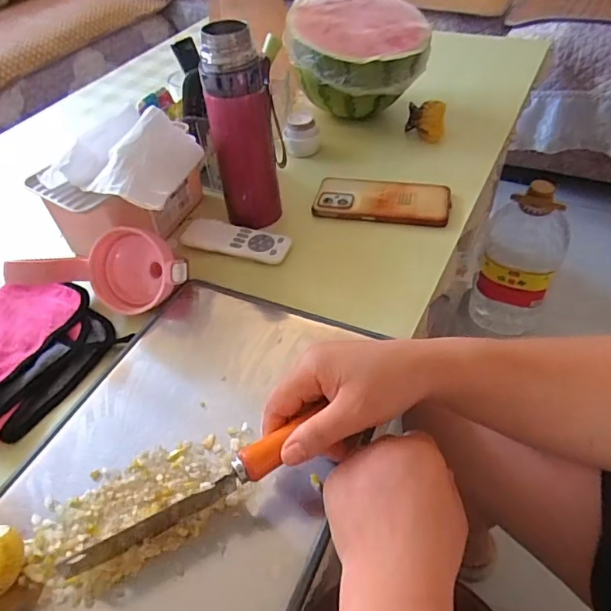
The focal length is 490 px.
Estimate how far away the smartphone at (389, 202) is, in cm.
60.0
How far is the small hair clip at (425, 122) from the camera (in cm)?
70.9
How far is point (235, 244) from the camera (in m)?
0.56
